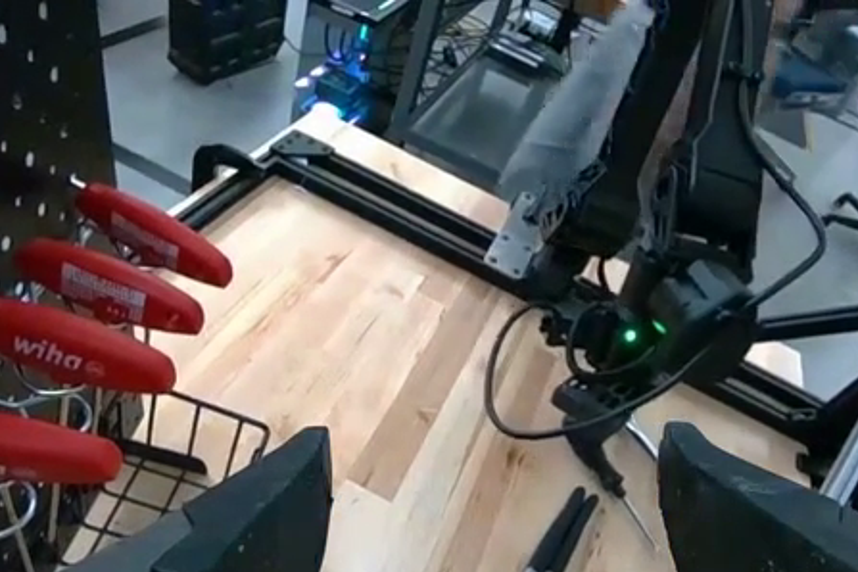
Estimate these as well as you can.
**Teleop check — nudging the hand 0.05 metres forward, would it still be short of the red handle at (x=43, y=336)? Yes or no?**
Yes

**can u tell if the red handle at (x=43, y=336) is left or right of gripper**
Left

